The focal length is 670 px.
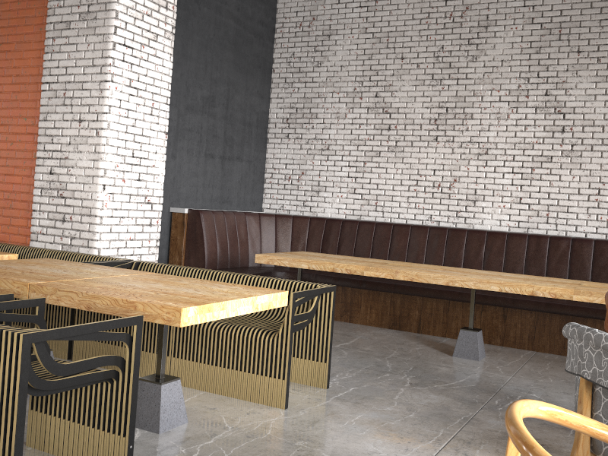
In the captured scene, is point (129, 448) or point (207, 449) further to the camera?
point (207, 449)

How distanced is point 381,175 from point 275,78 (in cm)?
208

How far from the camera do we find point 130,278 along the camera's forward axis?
4.08 metres

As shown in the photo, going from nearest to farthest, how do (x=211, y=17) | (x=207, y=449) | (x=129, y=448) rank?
(x=129, y=448), (x=207, y=449), (x=211, y=17)

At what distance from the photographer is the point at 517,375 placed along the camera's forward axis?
18.2 ft

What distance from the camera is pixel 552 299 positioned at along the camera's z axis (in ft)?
22.0

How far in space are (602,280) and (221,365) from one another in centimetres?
424

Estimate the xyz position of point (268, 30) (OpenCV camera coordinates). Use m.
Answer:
(-0.48, -2.66, 9.01)

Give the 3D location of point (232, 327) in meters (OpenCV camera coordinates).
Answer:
(-0.47, 0.64, 4.43)

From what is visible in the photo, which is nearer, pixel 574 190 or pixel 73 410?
pixel 73 410

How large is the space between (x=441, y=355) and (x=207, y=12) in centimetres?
467

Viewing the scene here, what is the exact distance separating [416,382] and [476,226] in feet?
10.6

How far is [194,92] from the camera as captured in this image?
7.72m

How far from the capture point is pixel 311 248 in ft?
27.1

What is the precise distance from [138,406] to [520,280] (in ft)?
11.5

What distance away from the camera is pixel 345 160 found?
8667mm

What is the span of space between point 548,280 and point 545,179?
6.35 feet

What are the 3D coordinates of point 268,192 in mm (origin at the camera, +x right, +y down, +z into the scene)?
(-481, -484, 9194)

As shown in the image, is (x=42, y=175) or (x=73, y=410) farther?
(x=42, y=175)

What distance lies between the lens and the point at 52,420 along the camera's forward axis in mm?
3277

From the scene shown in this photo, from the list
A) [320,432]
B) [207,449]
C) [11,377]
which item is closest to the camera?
[11,377]

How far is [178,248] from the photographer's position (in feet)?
24.5

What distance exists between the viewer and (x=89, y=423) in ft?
10.4
